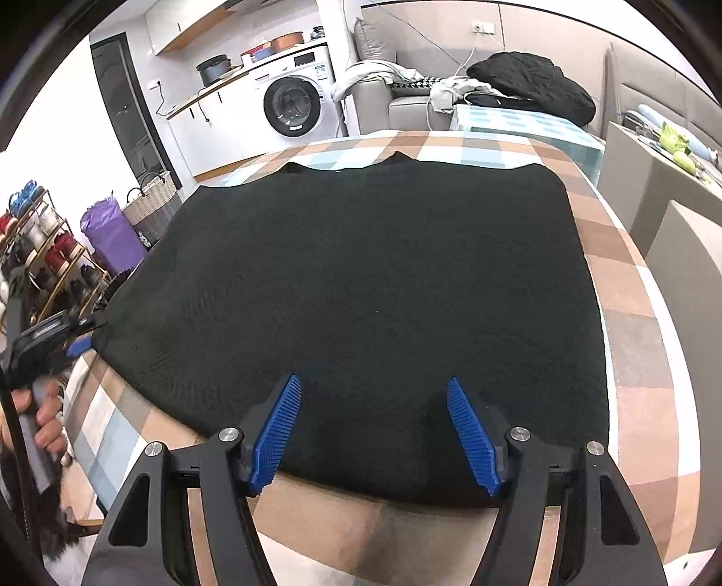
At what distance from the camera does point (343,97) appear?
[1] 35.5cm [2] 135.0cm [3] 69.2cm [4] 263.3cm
2
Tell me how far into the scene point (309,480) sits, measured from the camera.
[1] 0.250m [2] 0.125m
2
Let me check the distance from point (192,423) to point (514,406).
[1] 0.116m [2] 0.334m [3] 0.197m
3
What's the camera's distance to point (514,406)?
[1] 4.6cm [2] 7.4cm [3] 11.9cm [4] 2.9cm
3
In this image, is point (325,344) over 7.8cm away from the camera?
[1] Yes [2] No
1
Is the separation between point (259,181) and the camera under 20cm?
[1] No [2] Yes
1
